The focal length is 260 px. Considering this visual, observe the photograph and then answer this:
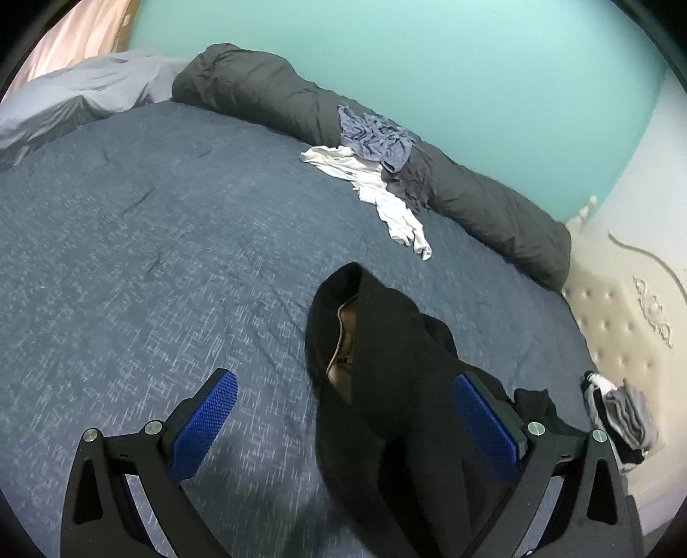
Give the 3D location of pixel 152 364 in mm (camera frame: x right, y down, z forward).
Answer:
(-179, 67, 193)

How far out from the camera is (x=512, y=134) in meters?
0.867

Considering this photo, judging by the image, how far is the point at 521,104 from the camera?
759mm

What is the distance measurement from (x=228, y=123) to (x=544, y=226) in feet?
4.110

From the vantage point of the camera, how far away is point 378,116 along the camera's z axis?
76.6cm

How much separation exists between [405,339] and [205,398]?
18.4 cm

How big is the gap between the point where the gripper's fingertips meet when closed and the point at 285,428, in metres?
0.144

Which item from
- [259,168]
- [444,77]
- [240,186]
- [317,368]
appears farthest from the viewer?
[444,77]

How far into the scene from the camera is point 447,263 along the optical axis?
64.3 centimetres

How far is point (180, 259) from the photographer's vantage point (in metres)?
0.283

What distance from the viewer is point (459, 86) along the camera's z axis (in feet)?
2.556

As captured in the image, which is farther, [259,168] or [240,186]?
[259,168]

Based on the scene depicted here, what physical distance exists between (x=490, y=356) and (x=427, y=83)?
1.049 m

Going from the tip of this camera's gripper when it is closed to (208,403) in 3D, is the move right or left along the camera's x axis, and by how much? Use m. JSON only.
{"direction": "left", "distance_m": 0.048}

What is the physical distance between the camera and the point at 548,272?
89.6 cm

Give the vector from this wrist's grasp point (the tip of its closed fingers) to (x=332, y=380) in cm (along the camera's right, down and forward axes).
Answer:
(-1.2, 5.3, 12.6)

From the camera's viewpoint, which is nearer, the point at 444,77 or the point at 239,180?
the point at 239,180

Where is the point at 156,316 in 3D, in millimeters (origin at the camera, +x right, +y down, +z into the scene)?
(-194, 25, 223)

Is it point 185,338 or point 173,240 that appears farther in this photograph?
point 173,240

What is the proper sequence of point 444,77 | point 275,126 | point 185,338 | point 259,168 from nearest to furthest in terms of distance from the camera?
point 185,338
point 259,168
point 275,126
point 444,77

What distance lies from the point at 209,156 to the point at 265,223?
0.266 m

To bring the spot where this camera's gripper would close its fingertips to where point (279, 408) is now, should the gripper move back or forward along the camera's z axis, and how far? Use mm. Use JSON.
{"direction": "forward", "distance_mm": 104}

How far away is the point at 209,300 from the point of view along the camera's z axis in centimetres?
27.0

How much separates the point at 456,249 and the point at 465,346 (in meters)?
0.395

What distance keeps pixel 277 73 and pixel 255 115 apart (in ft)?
0.618

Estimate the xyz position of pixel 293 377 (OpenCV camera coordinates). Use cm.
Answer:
(-5.3, 8.8, 26.3)

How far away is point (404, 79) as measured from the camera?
801 millimetres
